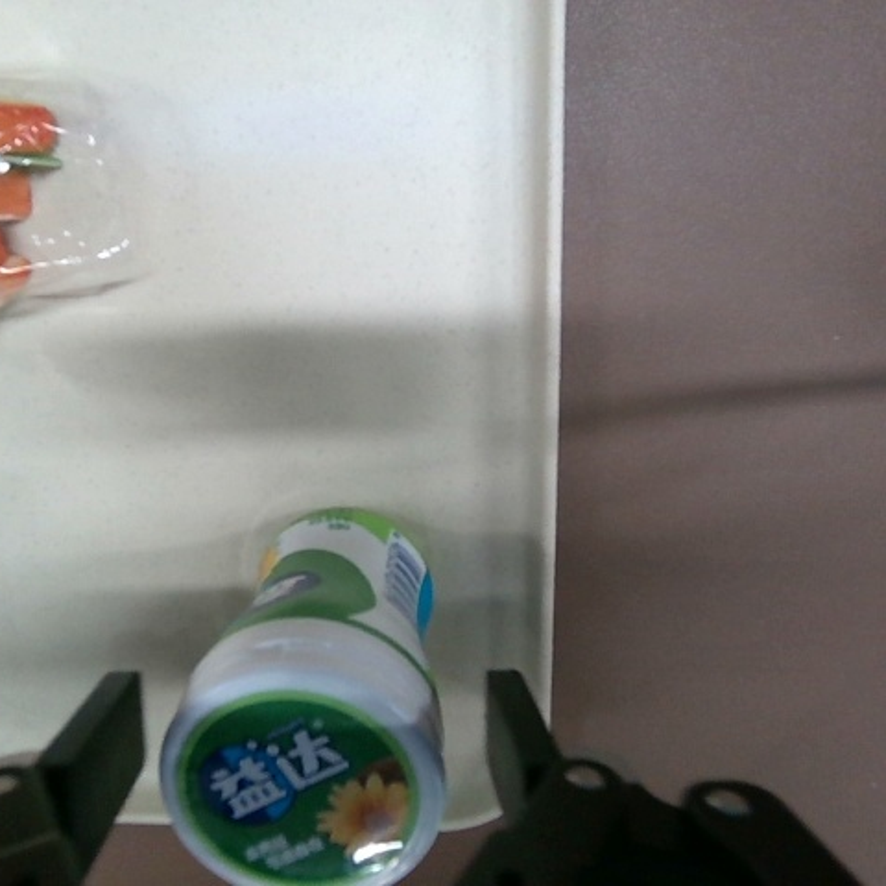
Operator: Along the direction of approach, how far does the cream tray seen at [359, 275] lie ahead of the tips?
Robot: 4.2 centimeters
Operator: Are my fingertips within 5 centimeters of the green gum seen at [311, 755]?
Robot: Yes
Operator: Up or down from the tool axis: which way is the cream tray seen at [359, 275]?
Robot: Up
